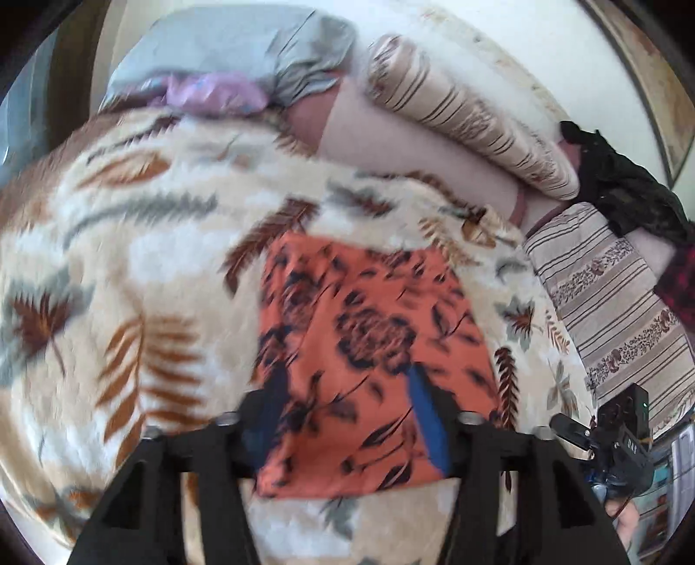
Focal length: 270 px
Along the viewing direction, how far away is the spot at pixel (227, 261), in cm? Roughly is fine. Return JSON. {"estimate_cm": 26}
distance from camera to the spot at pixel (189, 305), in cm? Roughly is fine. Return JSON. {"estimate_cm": 21}
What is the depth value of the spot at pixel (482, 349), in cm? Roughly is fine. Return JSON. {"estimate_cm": 25}
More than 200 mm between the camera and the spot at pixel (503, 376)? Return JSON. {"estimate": true}
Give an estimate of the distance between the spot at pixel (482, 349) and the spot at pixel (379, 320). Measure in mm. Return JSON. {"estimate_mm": 118}
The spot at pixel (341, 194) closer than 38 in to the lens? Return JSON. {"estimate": true}
